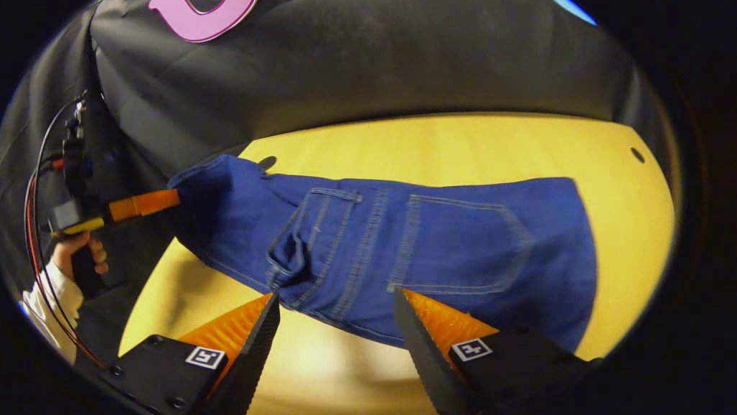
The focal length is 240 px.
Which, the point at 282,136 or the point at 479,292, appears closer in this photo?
the point at 479,292

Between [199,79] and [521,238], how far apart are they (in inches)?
27.22

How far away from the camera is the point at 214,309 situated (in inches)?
9.91

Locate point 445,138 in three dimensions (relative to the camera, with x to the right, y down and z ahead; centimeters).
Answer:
(14.3, -13.9, 38.5)

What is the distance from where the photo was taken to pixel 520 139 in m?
0.328

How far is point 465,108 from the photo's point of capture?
0.397m

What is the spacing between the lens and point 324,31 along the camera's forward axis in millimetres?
285

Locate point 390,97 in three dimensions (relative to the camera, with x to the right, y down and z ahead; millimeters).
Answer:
(50, -241, 400)

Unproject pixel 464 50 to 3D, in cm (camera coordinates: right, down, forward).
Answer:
(18.5, -30.4, 28.7)

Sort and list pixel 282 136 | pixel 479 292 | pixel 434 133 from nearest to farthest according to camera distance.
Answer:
pixel 479 292
pixel 434 133
pixel 282 136

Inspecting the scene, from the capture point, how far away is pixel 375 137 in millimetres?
442

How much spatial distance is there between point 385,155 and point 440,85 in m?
0.192

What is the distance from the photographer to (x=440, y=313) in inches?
4.44

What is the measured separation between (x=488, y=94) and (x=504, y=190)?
0.860 ft

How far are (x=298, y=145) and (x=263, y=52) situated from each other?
26.2cm

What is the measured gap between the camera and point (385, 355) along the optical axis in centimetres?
17.8

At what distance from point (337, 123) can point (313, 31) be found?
0.244m

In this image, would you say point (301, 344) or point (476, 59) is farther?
point (476, 59)

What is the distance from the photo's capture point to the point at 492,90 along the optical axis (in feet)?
1.126

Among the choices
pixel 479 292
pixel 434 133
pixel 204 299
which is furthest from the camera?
pixel 434 133

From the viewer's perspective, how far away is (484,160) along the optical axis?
0.324m

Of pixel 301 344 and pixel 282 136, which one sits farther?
pixel 282 136

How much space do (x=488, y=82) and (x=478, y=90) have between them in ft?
0.095
